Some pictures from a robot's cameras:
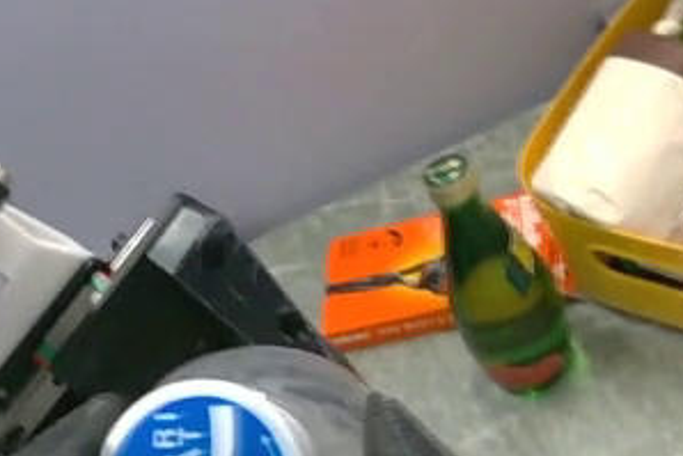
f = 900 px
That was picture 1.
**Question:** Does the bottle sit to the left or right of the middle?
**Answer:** Right

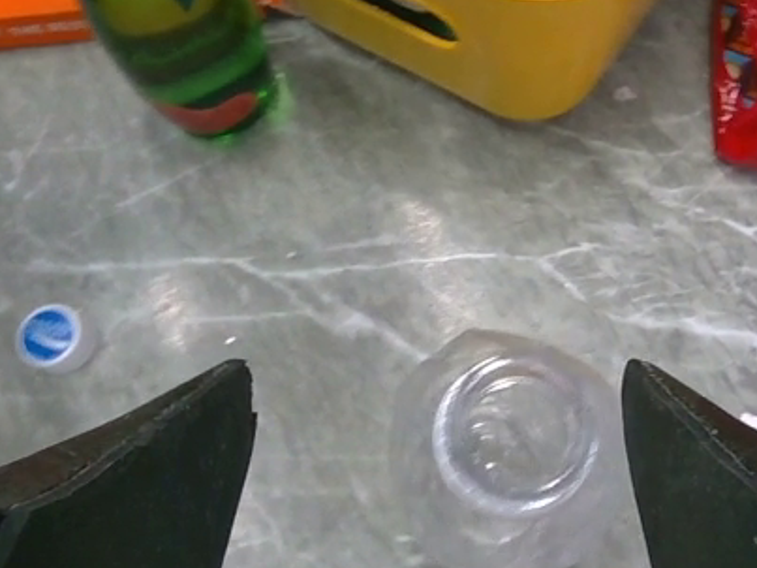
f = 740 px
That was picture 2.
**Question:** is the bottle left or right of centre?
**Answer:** Left

